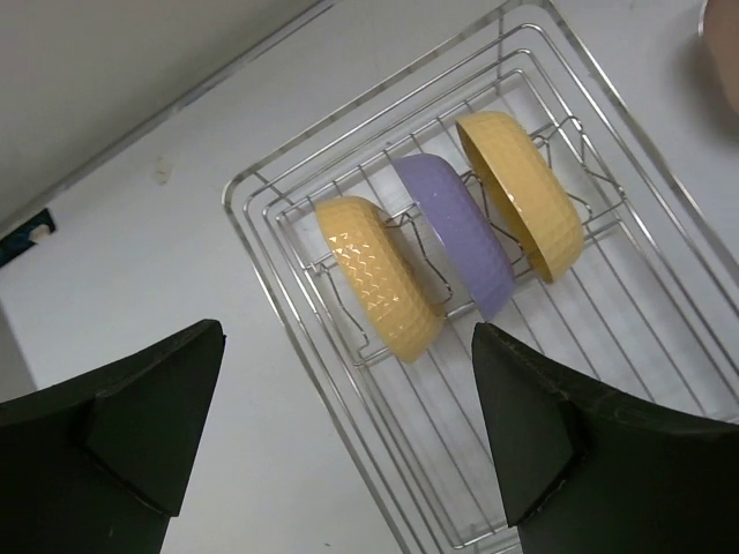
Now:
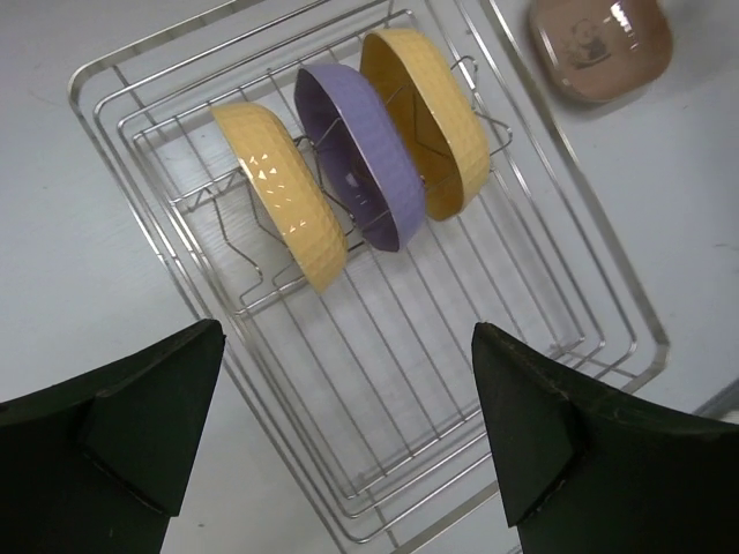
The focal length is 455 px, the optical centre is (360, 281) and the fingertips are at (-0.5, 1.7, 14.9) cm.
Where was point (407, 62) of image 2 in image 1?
[483, 150]
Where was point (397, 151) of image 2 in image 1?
[475, 234]
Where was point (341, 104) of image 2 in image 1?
[418, 197]
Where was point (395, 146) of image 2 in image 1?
[476, 226]
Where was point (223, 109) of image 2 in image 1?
[325, 208]
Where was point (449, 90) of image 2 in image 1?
[529, 169]
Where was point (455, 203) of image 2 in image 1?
[548, 275]
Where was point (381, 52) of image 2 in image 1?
[468, 136]
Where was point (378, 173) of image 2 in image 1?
[455, 255]
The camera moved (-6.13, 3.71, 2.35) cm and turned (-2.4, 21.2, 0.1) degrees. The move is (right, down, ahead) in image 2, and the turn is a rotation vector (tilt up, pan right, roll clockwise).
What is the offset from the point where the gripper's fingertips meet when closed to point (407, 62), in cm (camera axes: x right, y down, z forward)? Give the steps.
Same point in image 1: (483, 150)
Lens distortion: small
Corrected for the turn = (483, 150) rotated by (2.4, -21.2, -0.1) degrees = (312, 133)
Parallax in x = 312 - 407 = -95 px
Pixels from centre = 312 - 360 = -48 px
Depth = (focal length × move right - pixels from centre × move ahead) / parallax = (455 × (-6.13) - (-48) × 2.35) / (-95) = (-2789.15 - (-112.8)) / (-95) = -2676.35 / (-95) = 28.2 cm
Right of the camera = (x - centre x) × depth / focal length = (407 - 360) × 28.2 / 455 = 2.9 cm
Down from the camera = (y - centre y) × depth / focal length = (62 - 281) × 28.2 / 455 = -13.6 cm
Offset = (right, down, depth) - fingertips = (2.9, -13.6, 28.2) - (-0.5, 1.7, 14.9) = (3.4, -15.3, 13.3) cm
Between the fingers? no
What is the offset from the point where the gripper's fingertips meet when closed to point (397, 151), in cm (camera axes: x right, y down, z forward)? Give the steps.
Same point in image 1: (475, 234)
Lens distortion: small
Corrected for the turn = (475, 234) rotated by (2.4, -21.2, -0.1) degrees = (304, 216)
Parallax in x = 304 - 397 = -93 px
Pixels from centre = 304 - 360 = -56 px
Depth = (focal length × move right - pixels from centre × move ahead) / parallax = (455 × (-6.13) - (-56) × 2.35) / (-93) = (-2789.15 - (-131.6)) / (-93) = -2657.55 / (-93) = 28.6 cm
Right of the camera = (x - centre x) × depth / focal length = (397 - 360) × 28.6 / 455 = 2.3 cm
Down from the camera = (y - centre y) × depth / focal length = (151 - 281) × 28.6 / 455 = -8.2 cm
Offset = (right, down, depth) - fingertips = (2.3, -8.2, 28.6) - (-0.5, 1.7, 14.9) = (2.8, -9.9, 13.7) cm
Between the fingers? no
